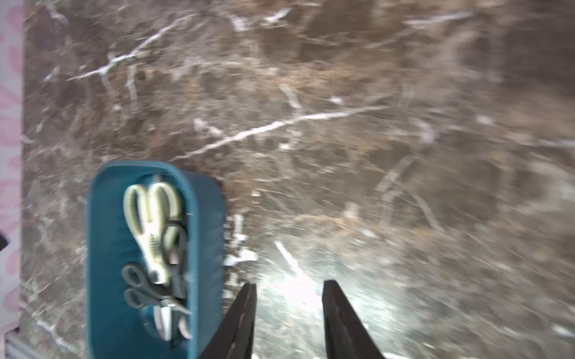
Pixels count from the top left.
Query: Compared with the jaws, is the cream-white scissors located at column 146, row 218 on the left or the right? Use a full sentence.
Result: The cream-white scissors located at column 146, row 218 is positioned to the gripper's left.
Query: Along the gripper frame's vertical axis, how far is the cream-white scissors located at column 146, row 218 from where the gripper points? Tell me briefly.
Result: The gripper should go 65 millimeters down.
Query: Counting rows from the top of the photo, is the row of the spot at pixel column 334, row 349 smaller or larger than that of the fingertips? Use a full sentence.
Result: The row number is larger for the spot at pixel column 334, row 349.
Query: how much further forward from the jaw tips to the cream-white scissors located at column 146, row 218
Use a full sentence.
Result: Measured along the approach axis, the fingertips are short of the cream-white scissors located at column 146, row 218 by 140 millimeters.
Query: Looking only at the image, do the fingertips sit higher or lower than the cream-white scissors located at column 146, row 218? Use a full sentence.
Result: The fingertips are lower in the image.
